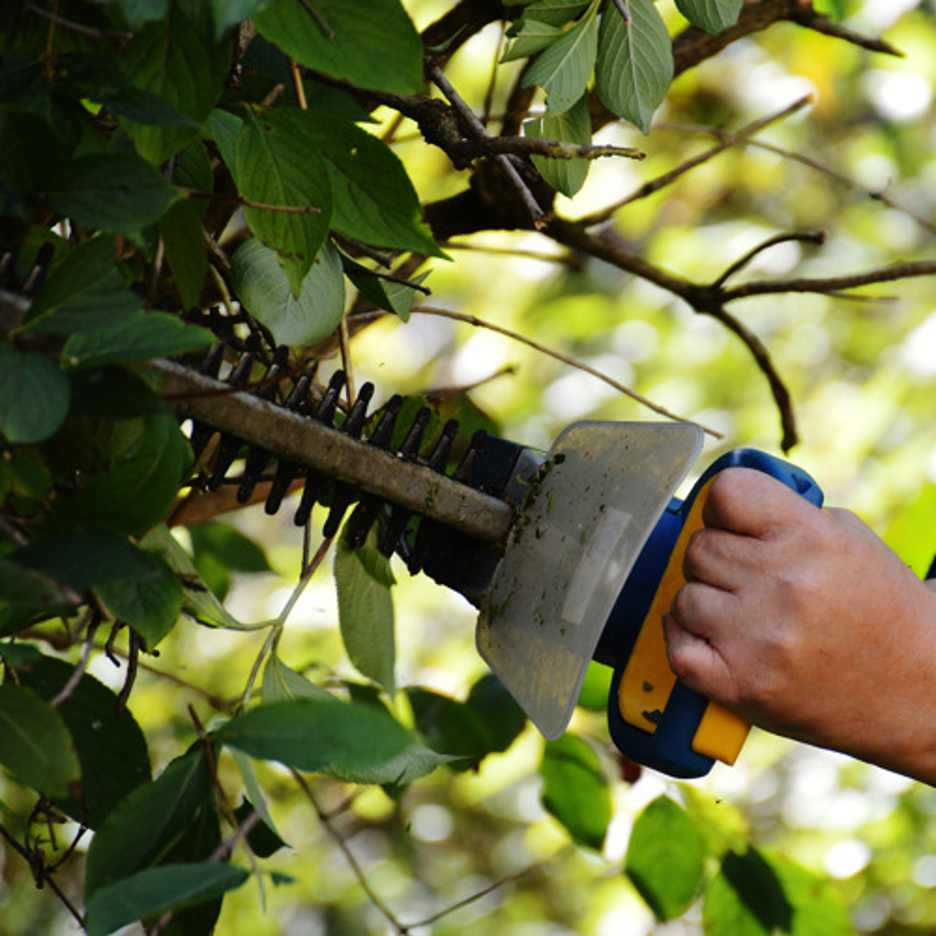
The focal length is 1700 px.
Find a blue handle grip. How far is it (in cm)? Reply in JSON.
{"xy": [635, 618], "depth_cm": 69.1}
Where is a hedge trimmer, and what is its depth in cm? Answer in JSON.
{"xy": [504, 538], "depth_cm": 68.3}
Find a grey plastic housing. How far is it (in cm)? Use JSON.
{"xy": [577, 556], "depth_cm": 65.4}
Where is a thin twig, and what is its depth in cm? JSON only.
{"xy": [556, 354], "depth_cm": 81.1}
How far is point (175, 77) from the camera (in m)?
0.520
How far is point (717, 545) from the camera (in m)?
0.659
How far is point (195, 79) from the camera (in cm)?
52.1
